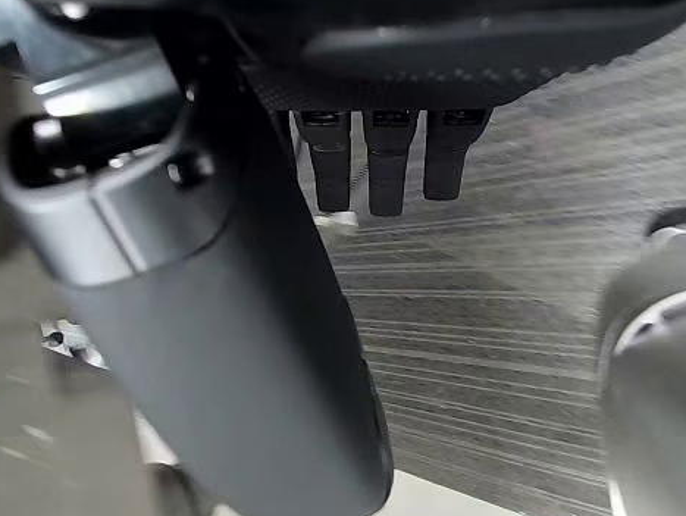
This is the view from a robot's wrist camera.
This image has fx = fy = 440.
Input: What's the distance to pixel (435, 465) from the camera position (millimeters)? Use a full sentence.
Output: Pixel (435, 465) appears at a camera distance of 829 mm.
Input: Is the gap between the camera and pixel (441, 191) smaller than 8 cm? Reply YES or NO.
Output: NO.
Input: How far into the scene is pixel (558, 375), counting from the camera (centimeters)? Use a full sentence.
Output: From where the picture was taken, pixel (558, 375) is about 64.1 cm away.
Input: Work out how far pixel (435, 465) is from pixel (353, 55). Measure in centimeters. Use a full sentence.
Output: The vector from pixel (435, 465) to pixel (353, 55) has a length of 89.1 cm.
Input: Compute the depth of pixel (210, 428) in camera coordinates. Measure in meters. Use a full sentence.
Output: Pixel (210, 428) has a depth from the camera of 0.063 m.
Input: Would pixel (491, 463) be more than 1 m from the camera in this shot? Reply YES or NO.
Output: NO.
